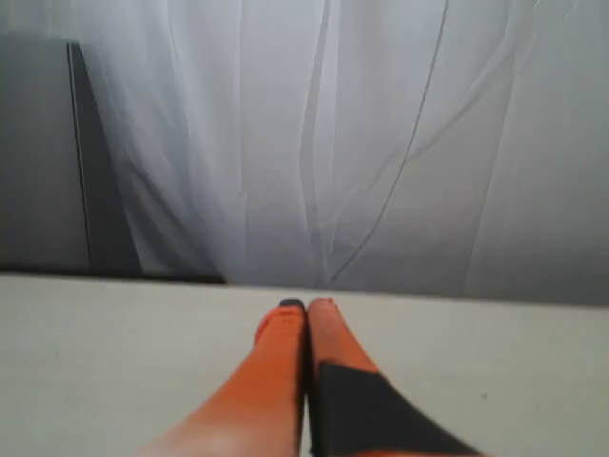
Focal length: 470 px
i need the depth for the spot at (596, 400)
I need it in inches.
22
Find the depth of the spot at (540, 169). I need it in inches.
30
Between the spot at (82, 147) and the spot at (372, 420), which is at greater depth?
spot at (82, 147)
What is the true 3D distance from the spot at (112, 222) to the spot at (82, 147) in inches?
6
